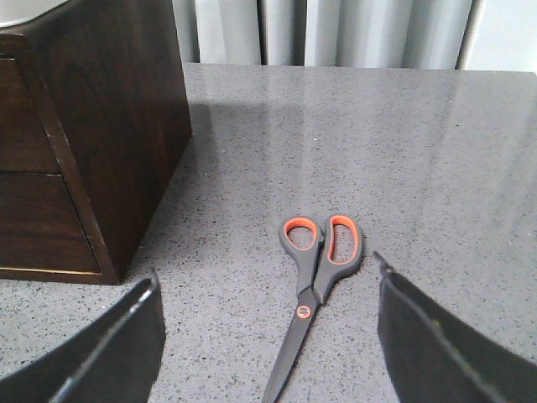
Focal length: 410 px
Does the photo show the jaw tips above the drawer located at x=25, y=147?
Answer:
No
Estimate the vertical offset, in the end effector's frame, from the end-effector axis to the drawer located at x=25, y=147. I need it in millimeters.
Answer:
Up: 5 mm
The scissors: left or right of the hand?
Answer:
Right
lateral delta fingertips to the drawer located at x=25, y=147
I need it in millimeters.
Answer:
Left: 155 mm
